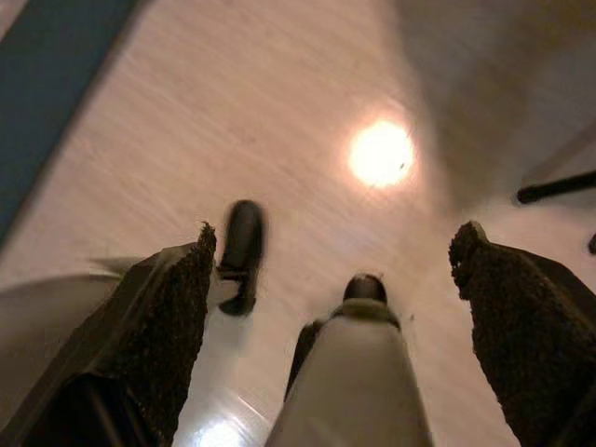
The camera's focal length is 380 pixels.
Query: Relative to point (x=552, y=354), how far back does point (x=277, y=317) sit, in mm? A rough figure will do. Leave out the unit.
Result: 574
Query: Relative to point (x=160, y=380), how far back does point (x=477, y=209) sit, in mm? A rough figure will do. Leave out the unit.
Result: 519
Query: How far does the camera sit from point (x=250, y=67), in mm? A rough figure will do. Leave out the unit.
Result: 668
Query: Could you estimate how far point (x=85, y=164) is from the camera, in mm? A rough figure will do. Leave out the unit.
Result: 734
